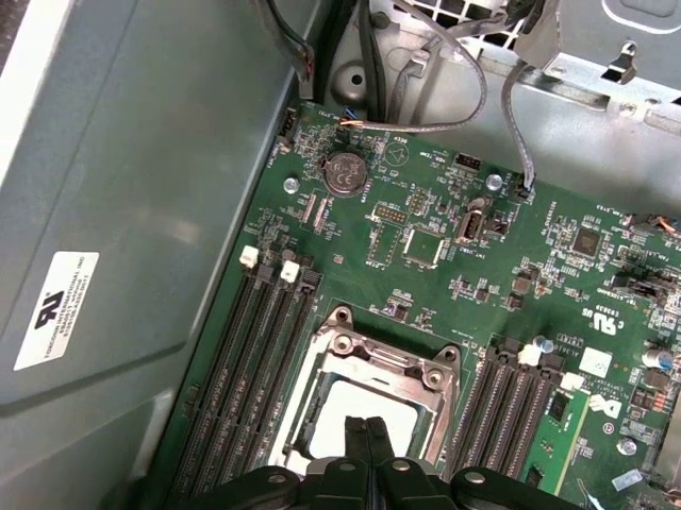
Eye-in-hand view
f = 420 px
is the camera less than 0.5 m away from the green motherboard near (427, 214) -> yep
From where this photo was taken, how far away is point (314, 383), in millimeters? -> 200 mm
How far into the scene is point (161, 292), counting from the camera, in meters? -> 0.157 m
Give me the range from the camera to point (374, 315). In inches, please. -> 8.1 in
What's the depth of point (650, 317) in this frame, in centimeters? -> 20.0 cm
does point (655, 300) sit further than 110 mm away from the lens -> yep
